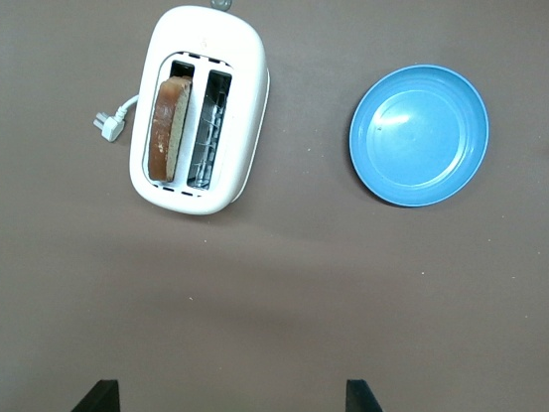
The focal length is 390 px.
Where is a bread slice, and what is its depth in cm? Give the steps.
Pixel: (170, 111)
Edge pixels: (156, 180), (176, 77)
Apparent span = √((176 - 156)² + (180 - 77)²) = 105 px
Real span ≈ 10.4 cm
Distance = focal length × real span / apparent span = 390 × 10.4 / 105 = 38.6 cm
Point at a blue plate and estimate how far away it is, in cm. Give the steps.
Pixel: (419, 131)
Edge pixels: (418, 66), (418, 206)
Apparent span = 206 - 66 = 140 px
Real span ≈ 19.7 cm
Distance = focal length × real span / apparent span = 390 × 19.7 / 140 = 54.9 cm
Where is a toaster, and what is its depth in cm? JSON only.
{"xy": [201, 44], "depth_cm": 40.3}
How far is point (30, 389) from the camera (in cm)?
68.5
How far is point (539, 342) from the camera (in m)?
0.638
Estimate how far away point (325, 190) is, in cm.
59.3
